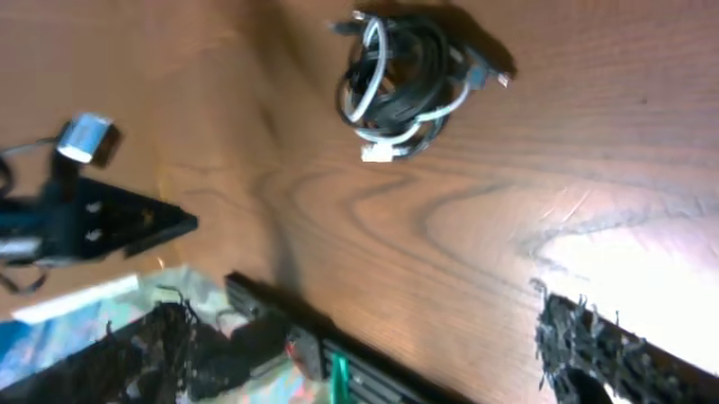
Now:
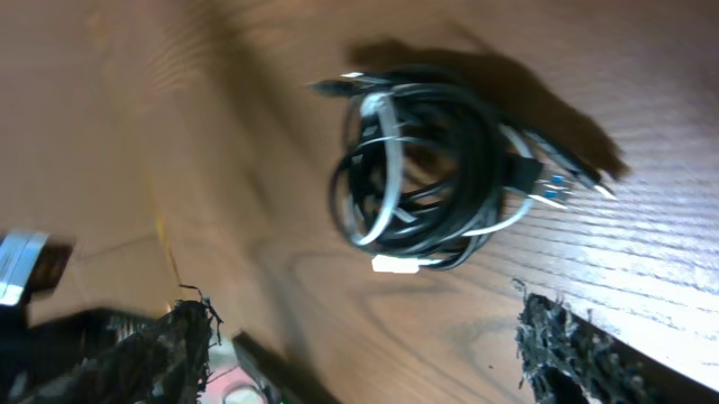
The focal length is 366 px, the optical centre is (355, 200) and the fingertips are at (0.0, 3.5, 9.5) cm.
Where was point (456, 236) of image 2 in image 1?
[416, 115]
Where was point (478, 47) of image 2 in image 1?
[441, 2]
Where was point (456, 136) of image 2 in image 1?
[421, 47]
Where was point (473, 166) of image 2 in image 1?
[429, 61]
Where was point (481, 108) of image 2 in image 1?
[438, 31]
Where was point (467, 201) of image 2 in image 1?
[422, 81]
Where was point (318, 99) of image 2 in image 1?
[332, 42]
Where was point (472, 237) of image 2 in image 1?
[428, 122]
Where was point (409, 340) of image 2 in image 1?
[381, 232]
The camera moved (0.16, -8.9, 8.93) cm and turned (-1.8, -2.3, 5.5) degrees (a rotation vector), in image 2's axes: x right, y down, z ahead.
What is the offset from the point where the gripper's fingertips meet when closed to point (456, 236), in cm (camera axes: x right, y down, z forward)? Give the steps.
Match in image 1: (416, 115)
Lens distortion: small
With the camera's turn undone = (416, 115) rotated by (1.8, 2.3, -5.5) degrees = (423, 96)
Parallax in y = 96 - 236 = -140 px
Pixels from centre = 96 - 200 = -104 px
Depth = (focal length * move down - pixels from centre * move ahead) / parallax = (366 * (-8.9) - (-104) * 8.93) / (-140) = (-3257.4 - (-928.72)) / (-140) = -2328.68 / (-140) = 16.6 cm
Right of the camera = (x - centre x) * depth / focal length = (456 - 355) * 16.6 / 366 = 4.6 cm
Down from the camera = (y - centre y) * depth / focal length = (236 - 200) * 16.6 / 366 = 1.6 cm
Offset = (right, down, depth) - fingertips = (4.6, 1.6, 16.6) - (0.0, 3.5, 9.5) = (4.6, -1.9, 7.1) cm
Between the fingers? no
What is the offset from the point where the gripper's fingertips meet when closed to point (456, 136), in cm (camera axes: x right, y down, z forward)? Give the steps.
Match in image 1: (421, 47)
Lens distortion: small
With the camera's turn undone = (421, 47) rotated by (1.8, 2.3, -5.5) degrees = (421, 26)
Parallax in y = 26 - 136 = -110 px
Pixels from centre = 26 - 200 = -174 px
Depth = (focal length * move down - pixels from centre * move ahead) / parallax = (366 * (-8.9) - (-174) * 8.93) / (-110) = (-3257.4 - (-1553.82)) / (-110) = -1703.58 / (-110) = 15.5 cm
Right of the camera = (x - centre x) * depth / focal length = (456 - 355) * 15.5 / 366 = 4.3 cm
Down from the camera = (y - centre y) * depth / focal length = (136 - 200) * 15.5 / 366 = -2.7 cm
Offset = (right, down, depth) - fingertips = (4.3, -2.7, 15.5) - (0.0, 3.5, 9.5) = (4.3, -6.2, 6.0) cm
Between the fingers? no
